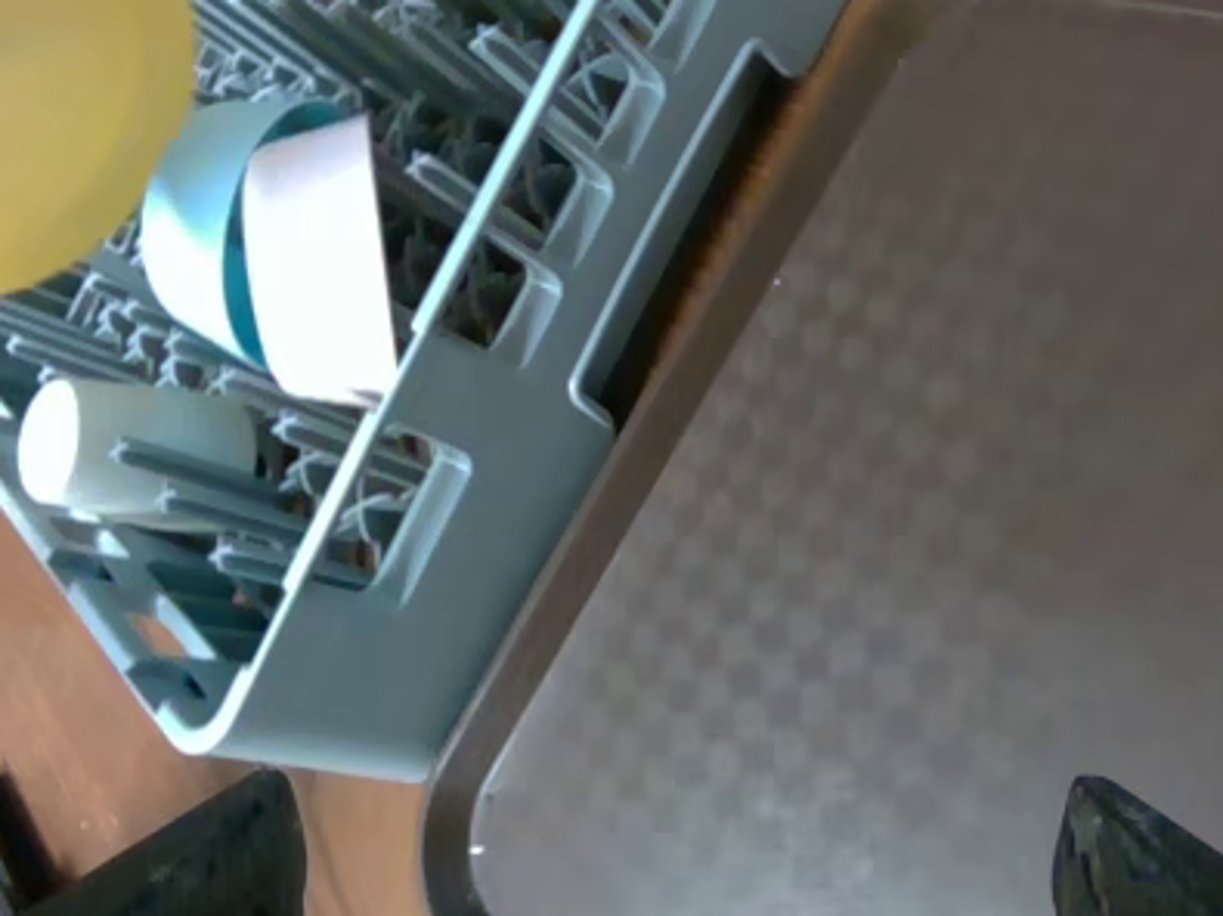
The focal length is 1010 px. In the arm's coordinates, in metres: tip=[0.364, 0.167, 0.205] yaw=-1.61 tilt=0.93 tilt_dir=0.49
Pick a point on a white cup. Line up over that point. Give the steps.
White cup: at (88, 416)
Where the gripper would land: (1122, 850)
Error right in the picture ≈ -0.382 m
Error up in the picture ≈ 0.177 m
Picture right, in the arm's axes = (cos(yaw), sin(yaw)) = (cos(-1.61), sin(-1.61)) = (-0.039, -0.999)
Picture up, in the arm's axes = (-sin(yaw), cos(yaw)) = (0.999, -0.039)
Move = error right · picture right + error up · picture up = -0.382 · (-0.039, -0.999) + 0.177 · (0.999, -0.039) = (0.192, 0.375) m
New position = tip + move = (0.364, 0.167) + (0.192, 0.375) = (0.556, 0.542) m
Distance to move = √(0.192² + 0.375²) = 0.421 m
Already lined up (within 0.02 m)? 0.421 ≥ 0.02, so no
